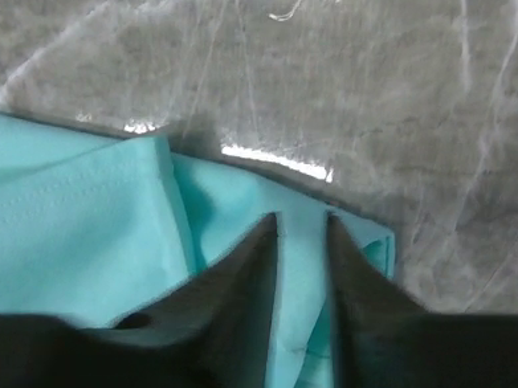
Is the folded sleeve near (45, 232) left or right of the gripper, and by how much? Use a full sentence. Compared with the fingertips, the folded sleeve near (45, 232) sits off to the side by 4.1 inches to the left.
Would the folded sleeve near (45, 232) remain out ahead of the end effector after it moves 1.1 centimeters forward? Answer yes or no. yes
